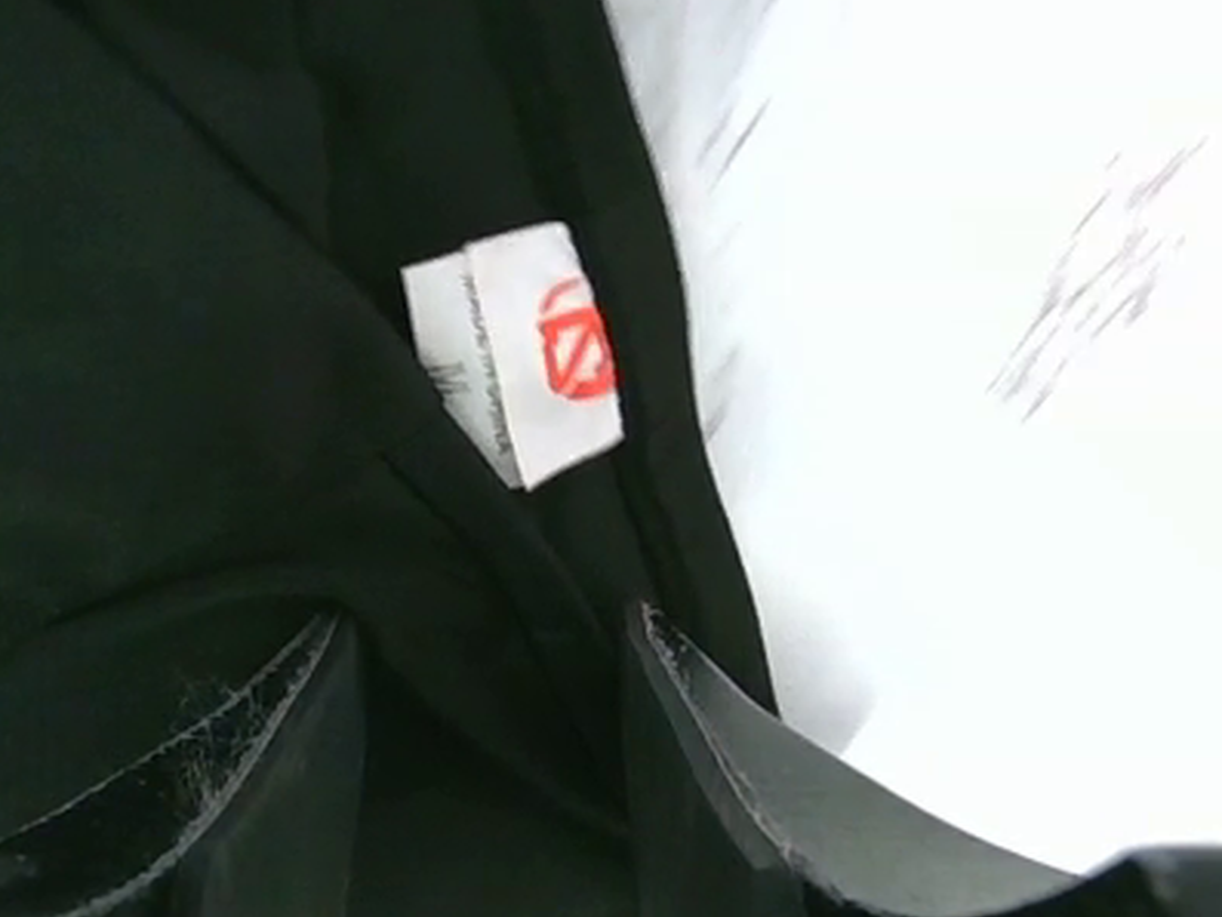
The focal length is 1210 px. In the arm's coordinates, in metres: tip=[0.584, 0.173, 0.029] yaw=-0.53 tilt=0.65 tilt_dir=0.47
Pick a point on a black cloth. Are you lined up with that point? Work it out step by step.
Black cloth: pixel (10, 96)
Going straight down, the gripper lands at: (476, 627)
Error right in the image ~ -0.046 m
Error up in the image ~ 0.065 m
Image right, in the arm's axes = (cos(yaw), sin(yaw)) = (cos(-0.53), sin(-0.53)) = (0.863, -0.506)
Image up, in the arm's axes = (-sin(yaw), cos(yaw)) = (0.506, 0.863)
Move = error right * image right + error up * image up = -0.046 * (0.863, -0.506) + 0.065 * (0.506, 0.863) = (-0.007, 0.079) m
Goal = tip + move = (0.584, 0.173) + (-0.007, 0.079) = (0.577, 0.252) m
Distance to move = sqrt((-0.007)**2 + 0.079**2) = 0.079 m
Lined up (within 0.02 m)? 0.079 >= 0.02, so no
